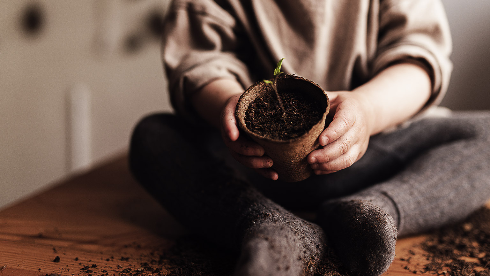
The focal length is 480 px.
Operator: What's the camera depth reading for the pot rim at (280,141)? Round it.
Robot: 0.38 meters.
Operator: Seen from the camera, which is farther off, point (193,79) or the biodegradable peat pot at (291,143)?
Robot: Point (193,79).
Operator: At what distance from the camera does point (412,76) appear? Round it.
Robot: 0.56 meters.
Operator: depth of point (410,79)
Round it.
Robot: 0.56 meters.
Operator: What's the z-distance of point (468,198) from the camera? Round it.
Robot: 0.55 meters.
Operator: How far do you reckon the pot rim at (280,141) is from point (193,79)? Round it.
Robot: 0.21 meters.
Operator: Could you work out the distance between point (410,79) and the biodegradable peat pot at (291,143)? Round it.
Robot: 0.25 meters.
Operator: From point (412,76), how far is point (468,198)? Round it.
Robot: 0.15 meters.
